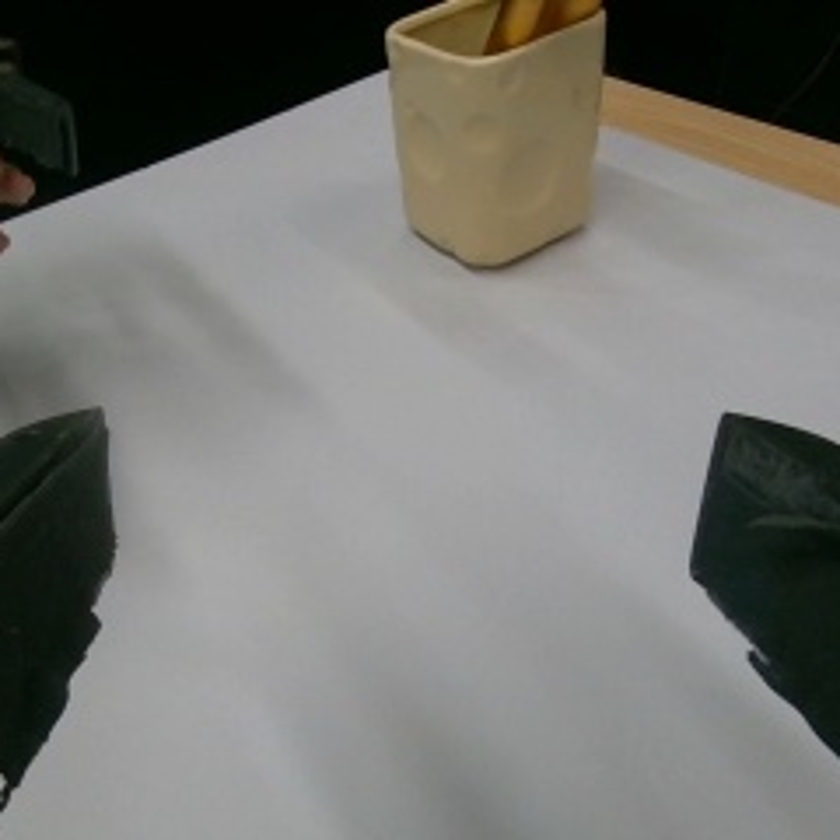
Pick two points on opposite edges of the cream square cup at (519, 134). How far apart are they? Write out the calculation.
Actual span ≈ 9.5 cm
Edges: (397, 134), (596, 134)
Span in pixels = 596 − 397 = 199 px
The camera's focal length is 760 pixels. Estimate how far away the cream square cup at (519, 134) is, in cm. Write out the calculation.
Distance = focal length × actual span / span in pixels = 760 × 9.5 / 199 = 36.3 cm
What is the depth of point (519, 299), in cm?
37.3
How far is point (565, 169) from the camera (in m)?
0.368
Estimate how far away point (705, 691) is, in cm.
22.5
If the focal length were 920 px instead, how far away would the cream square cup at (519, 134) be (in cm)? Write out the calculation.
Distance = focal length × actual span / span in pixels = 920 × 9.5 / 199 = 43.9 cm
